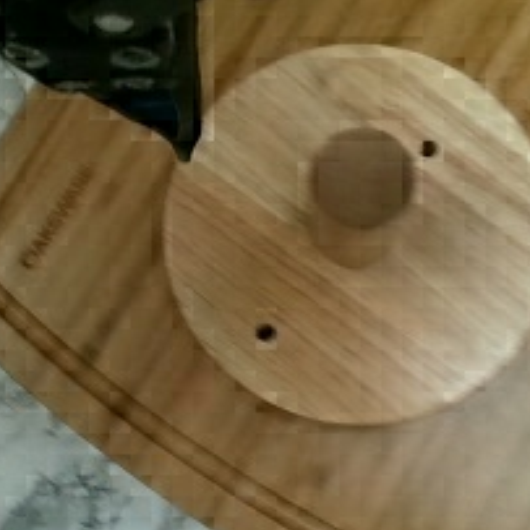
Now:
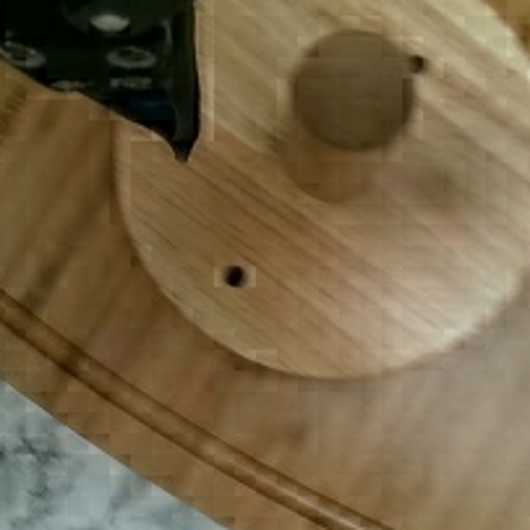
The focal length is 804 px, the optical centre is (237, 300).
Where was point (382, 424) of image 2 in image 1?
[399, 467]
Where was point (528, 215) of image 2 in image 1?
[528, 280]
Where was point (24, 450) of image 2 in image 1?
[78, 484]
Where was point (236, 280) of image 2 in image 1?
[267, 336]
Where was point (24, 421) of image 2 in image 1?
[79, 459]
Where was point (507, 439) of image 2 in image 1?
[514, 484]
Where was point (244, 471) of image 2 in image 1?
[273, 508]
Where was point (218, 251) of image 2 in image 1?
[251, 311]
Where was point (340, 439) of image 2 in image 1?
[360, 481]
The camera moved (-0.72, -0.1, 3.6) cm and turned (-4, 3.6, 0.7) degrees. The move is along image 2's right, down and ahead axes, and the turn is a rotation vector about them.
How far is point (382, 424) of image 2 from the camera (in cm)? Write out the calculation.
Match in image 1: (399, 467)
Lens distortion: small
With the camera's turn undone = (399, 467) rotated by (4, -3.6, -0.7) degrees = (347, 406)
Disparity in x = 347 - 382 = -35 px
Pixels from centre = 347 - 237 = 110 px
Depth = (focal length · move right - pixels from centre · move ahead) / disparity = (804 · (-0.72) - 110 · 3.6) / (-35) = (-578.88 - 396) / (-35) = -974.88 / (-35) = 27.9 cm
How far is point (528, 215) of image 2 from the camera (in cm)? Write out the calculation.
Match in image 1: (528, 280)
Lens distortion: small
With the camera's turn undone = (528, 280) rotated by (4, -3.6, -0.7) degrees = (473, 221)
Disparity in x = 473 - 528 = -55 px
Pixels from centre = 473 - 237 = 236 px
Depth = (focal length · move right - pixels from centre · move ahead) / disparity = (804 · (-0.72) - 236 · 3.6) / (-55) = (-578.88 - 849.6) / (-55) = -1428.48 / (-55) = 26.0 cm
